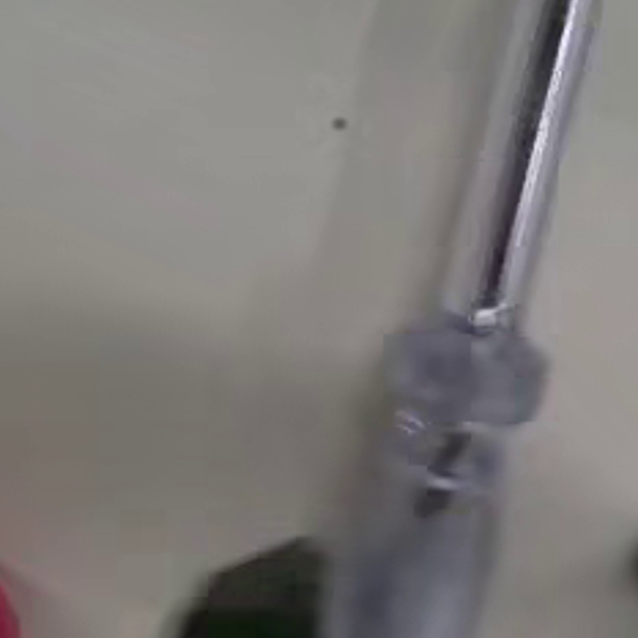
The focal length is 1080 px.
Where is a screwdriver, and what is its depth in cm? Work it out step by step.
Pixel: (412, 568)
Edge pixels: (387, 358), (538, 396)
Size in the image = sqrt((538 - 387)^2 + (396 - 358)^2) = 156 px
Physical size: about 1.3 cm
Depth = focal length * physical size / size in the image = 1080 * 1.3 / 156 = 9.0 cm
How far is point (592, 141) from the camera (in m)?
0.086
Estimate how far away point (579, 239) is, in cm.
8.8
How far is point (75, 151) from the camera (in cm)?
8.6
